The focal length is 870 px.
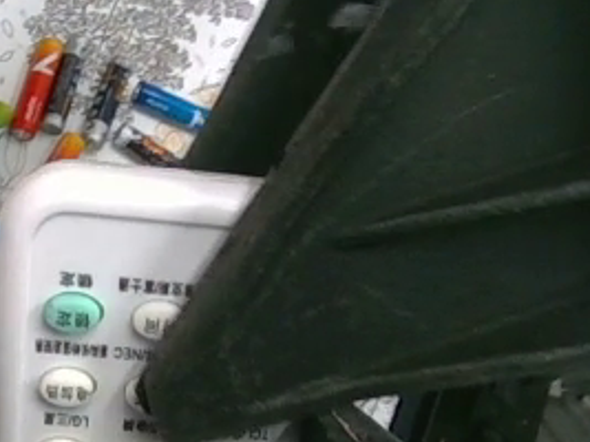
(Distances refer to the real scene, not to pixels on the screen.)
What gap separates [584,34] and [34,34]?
27.2 centimetres

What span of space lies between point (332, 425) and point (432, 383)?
15 millimetres

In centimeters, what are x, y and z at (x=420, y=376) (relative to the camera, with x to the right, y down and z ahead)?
(1.7, 2.1, 12.1)

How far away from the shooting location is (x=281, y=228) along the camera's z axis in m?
0.11

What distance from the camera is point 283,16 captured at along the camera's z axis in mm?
143

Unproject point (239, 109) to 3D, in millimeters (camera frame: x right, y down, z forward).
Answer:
(-9, -18, 144)

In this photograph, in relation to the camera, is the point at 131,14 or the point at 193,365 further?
the point at 131,14

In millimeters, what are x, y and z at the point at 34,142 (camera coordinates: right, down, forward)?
(-102, -31, 332)

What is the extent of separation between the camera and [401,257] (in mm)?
119

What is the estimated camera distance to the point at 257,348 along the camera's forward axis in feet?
0.38

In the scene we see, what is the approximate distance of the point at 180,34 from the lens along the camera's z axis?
1.289 feet

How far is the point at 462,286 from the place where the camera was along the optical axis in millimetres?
123

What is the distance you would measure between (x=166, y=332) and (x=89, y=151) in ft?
0.77

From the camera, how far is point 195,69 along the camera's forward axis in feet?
1.29

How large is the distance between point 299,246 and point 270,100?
0.125 ft

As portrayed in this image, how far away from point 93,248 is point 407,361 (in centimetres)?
4.6

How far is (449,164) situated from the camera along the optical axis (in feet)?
0.39

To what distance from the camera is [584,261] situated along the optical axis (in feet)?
0.42

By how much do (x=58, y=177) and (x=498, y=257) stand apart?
0.200 feet
